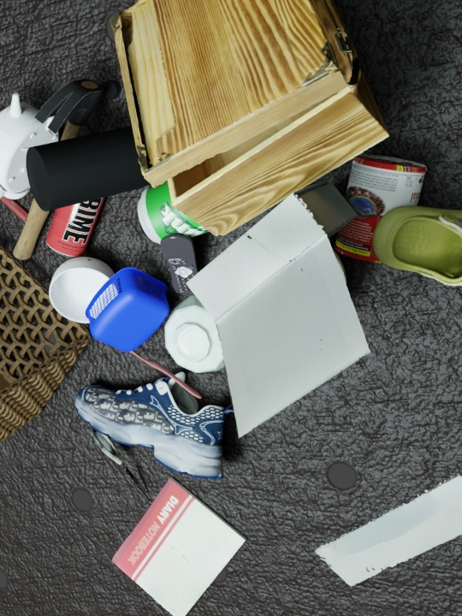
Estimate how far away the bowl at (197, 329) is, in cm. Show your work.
Edges: (194, 295), (195, 373)
True size across the view ≈ 11.1 cm
Apparent size = sqrt((195 - 194)^2 + (373 - 295)^2) = 78 px
Focal length ≈ 790 px
Distance from the camera = focal length * true size / apparent size = 790 * 11.1 / 78 = 112.4 cm
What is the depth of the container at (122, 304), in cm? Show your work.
Edges: (154, 277), (101, 342)
True size across the view ≈ 12.2 cm
Apparent size = sqrt((154 - 101)^2 + (342 - 277)^2) = 84 px
Distance from the camera = focal length * true size / apparent size = 790 * 12.2 / 84 = 114.7 cm
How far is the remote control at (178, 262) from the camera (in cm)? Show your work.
Edges: (173, 235), (188, 296)
True size across the view ≈ 8.8 cm
Apparent size = sqrt((188 - 173)^2 + (296 - 235)^2) = 63 px
Distance from the camera = focal length * true size / apparent size = 790 * 8.8 / 63 = 110.3 cm
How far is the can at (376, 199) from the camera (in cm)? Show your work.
Edges: (391, 157), (367, 261)
True size across the view ≈ 13.0 cm
Apparent size = sqrt((391 - 367)^2 + (261 - 157)^2) = 107 px
Distance from the camera = focal length * true size / apparent size = 790 * 13.0 / 107 = 96.0 cm
